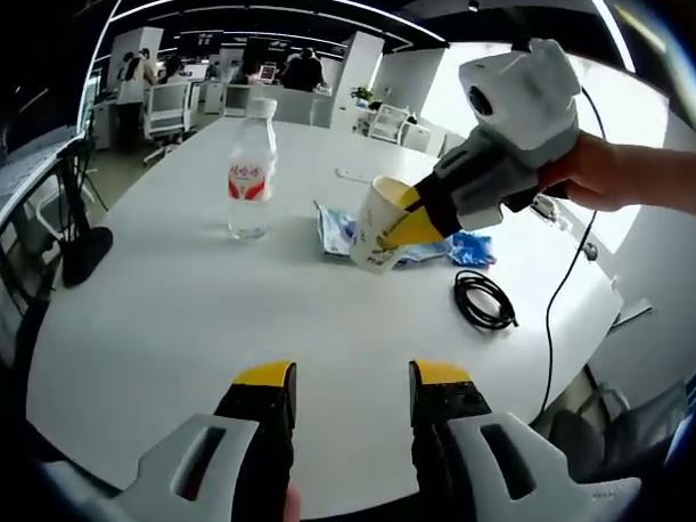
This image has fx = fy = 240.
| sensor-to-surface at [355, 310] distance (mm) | 254 |
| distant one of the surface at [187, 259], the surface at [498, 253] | surface at [498, 253] |
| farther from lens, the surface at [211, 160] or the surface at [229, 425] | surface at [211, 160] |
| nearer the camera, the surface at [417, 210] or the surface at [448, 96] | surface at [417, 210] |
